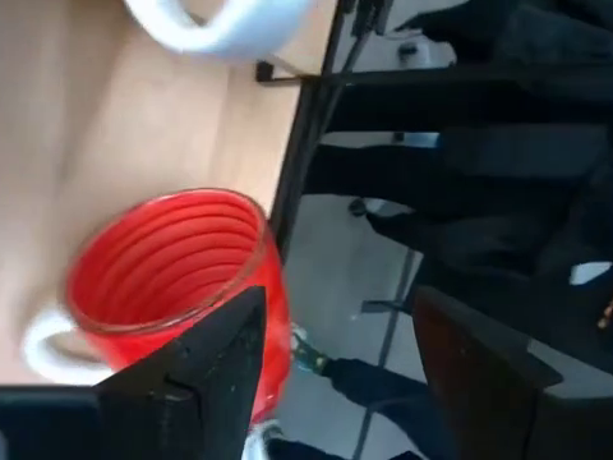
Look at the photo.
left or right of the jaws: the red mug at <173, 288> left
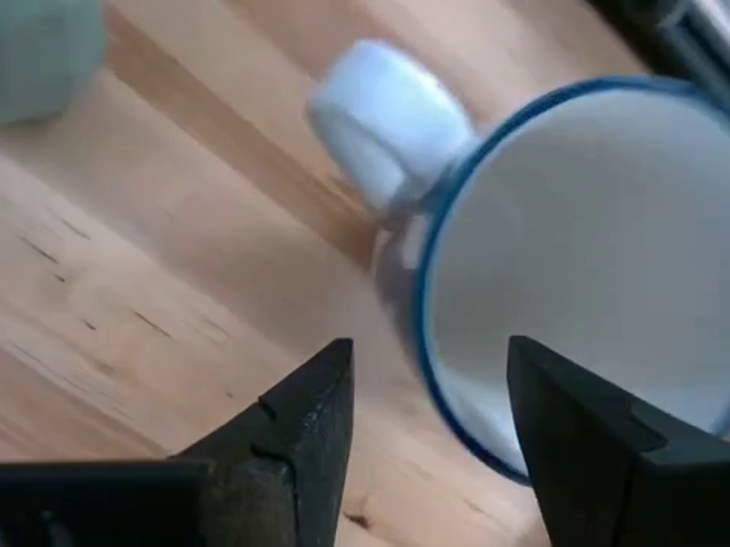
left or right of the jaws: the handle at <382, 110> left
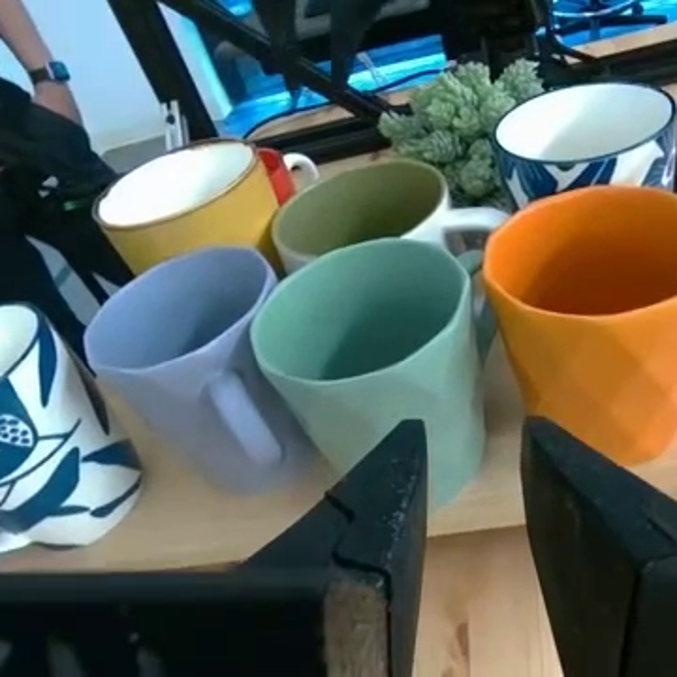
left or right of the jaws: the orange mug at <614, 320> right
